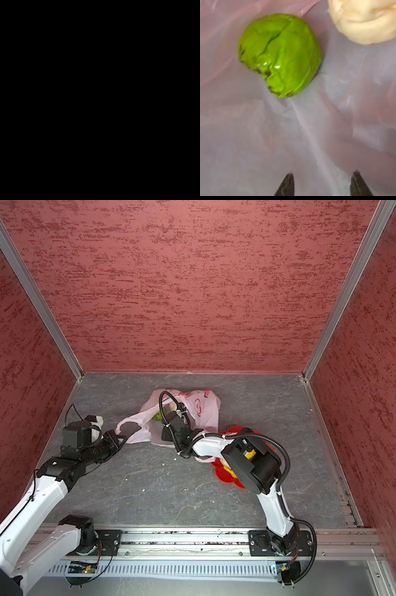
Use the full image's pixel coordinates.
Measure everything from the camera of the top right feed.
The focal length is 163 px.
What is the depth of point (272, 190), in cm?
15.9
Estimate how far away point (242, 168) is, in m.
0.184
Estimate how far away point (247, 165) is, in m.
0.181
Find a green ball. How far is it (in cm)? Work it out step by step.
Position in the image: (280, 56)
Edge pixels: (253, 21), (311, 80)
Span in pixels = sqrt((311 - 253)^2 + (80 - 21)^2) = 83 px
Actual span ≈ 7.1 cm
Depth = focal length * actual span / span in pixels = 163 * 7.1 / 83 = 13.9 cm
